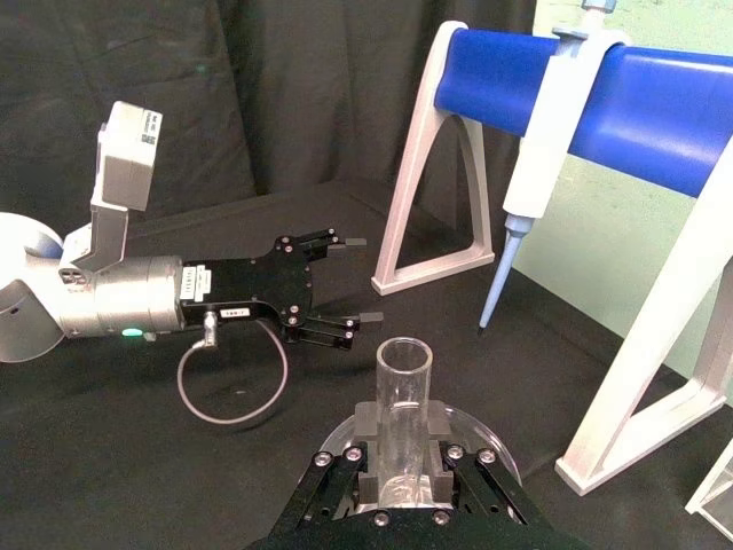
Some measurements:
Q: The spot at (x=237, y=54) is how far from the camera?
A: 654mm
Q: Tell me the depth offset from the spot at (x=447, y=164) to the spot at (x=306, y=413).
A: -476mm
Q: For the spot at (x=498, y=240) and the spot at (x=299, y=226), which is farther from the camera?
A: the spot at (x=498, y=240)
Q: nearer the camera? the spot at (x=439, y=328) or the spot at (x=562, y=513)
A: the spot at (x=562, y=513)
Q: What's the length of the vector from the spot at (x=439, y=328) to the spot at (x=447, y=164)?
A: 474mm
